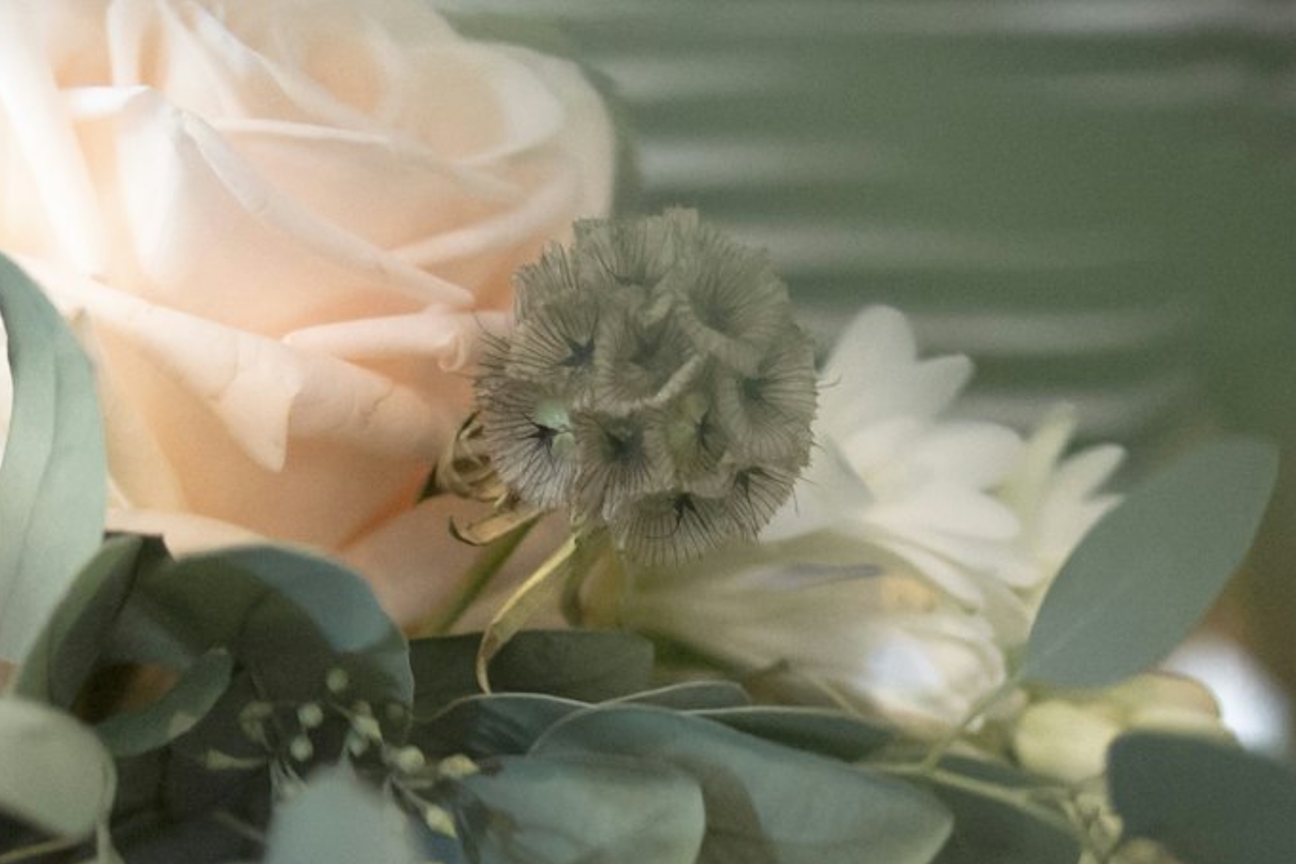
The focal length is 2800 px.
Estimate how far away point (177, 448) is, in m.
0.30
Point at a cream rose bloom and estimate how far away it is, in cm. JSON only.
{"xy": [227, 225], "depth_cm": 28.4}
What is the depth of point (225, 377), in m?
0.28
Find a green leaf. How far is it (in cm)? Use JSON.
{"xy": [42, 465], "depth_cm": 27.5}
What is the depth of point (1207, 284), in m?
0.17
